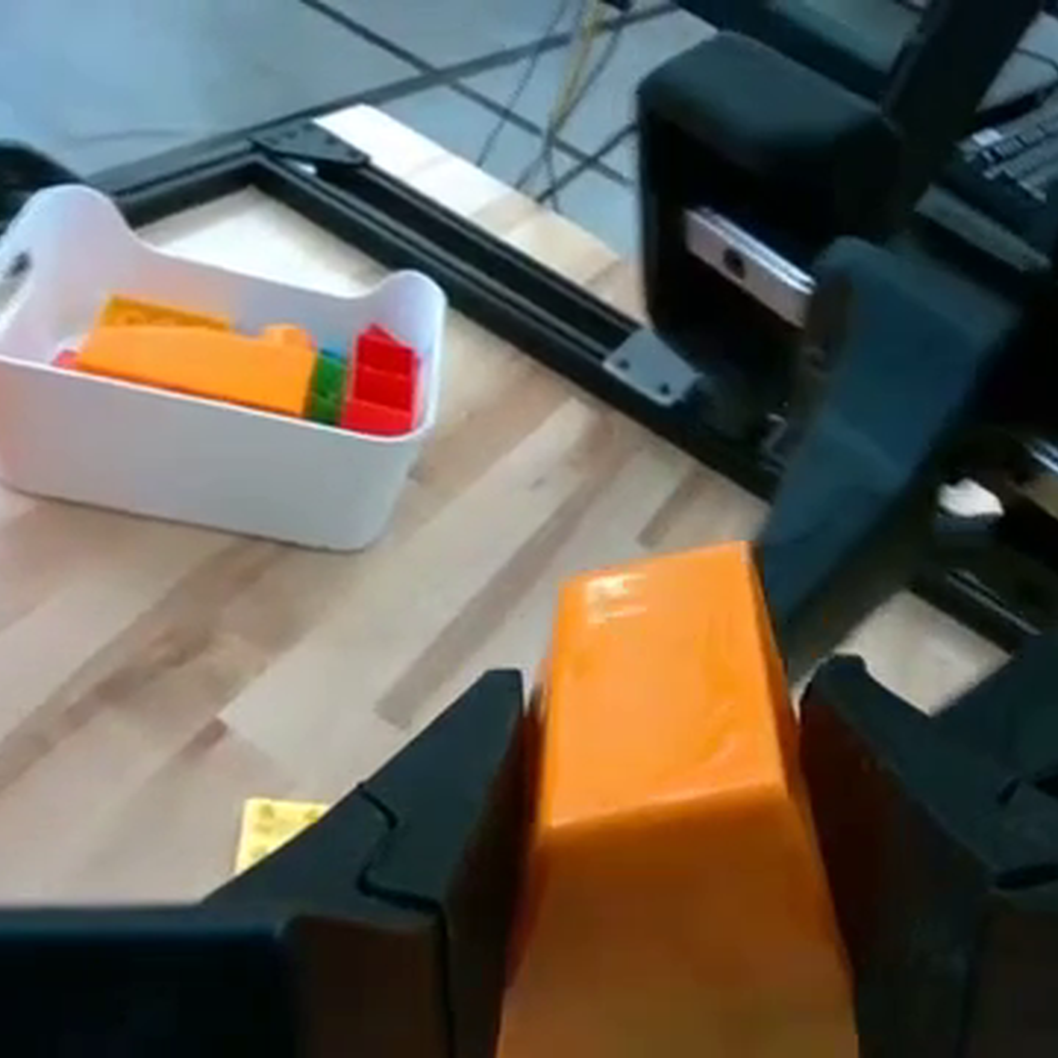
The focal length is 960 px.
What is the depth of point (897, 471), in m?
0.129
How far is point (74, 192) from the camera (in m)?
0.459
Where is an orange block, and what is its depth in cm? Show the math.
Pixel: (204, 362)
Endpoints: (93, 335), (309, 380)
Span in pixels = sqrt((309 - 93)^2 + (380 - 335)^2) = 221 px
Real span ≈ 9.4 cm
Depth = focal length * real span / span in pixels = 960 * 9.4 / 221 = 40.8 cm
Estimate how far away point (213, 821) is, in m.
0.357
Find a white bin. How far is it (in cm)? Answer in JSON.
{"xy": [104, 442], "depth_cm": 40.5}
